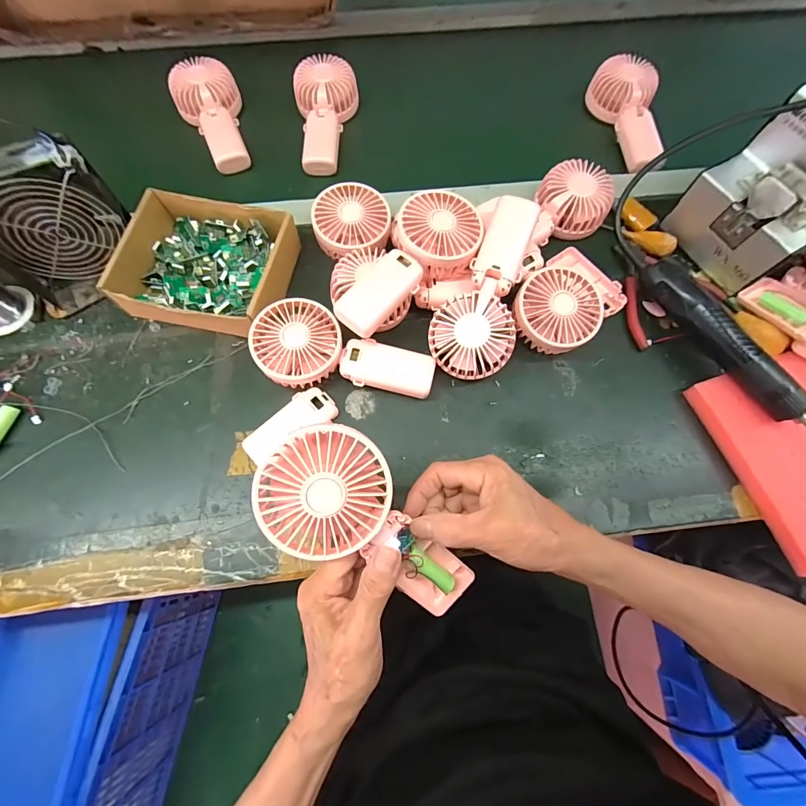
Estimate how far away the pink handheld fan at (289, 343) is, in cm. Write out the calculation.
Opposite edges: (248, 343), (342, 343)
Actual size: about 9.9 cm
Size in the image = 342 - 248 = 94 px
Focal length: about 370 px
Distance = focal length * actual size / size in the image = 370 * 9.9 / 94 = 39.0 cm
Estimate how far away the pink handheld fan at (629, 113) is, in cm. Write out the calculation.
Opposite edges: (629, 54), (629, 172)
Actual size: about 16.2 cm
Size in the image = 172 - 54 = 118 px
Distance = focal length * actual size / size in the image = 370 * 16.2 / 118 = 50.8 cm
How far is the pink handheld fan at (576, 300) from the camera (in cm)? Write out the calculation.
Opposite edges: (526, 342), (599, 269)
Actual size: about 11.4 cm
Size in the image = sqrt((599 - 526)^2 + (342 - 269)^2) = 103 px
Distance = focal length * actual size / size in the image = 370 * 11.4 / 103 = 41.0 cm
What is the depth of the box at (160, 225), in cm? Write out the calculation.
Opposite edges: (114, 250), (291, 281)
Actual size: about 20.0 cm
Size in the image = sqrt((291 - 114)^2 + (281 - 250)^2) = 180 px
Distance = focal length * actual size / size in the image = 370 * 20.0 / 180 = 41.1 cm
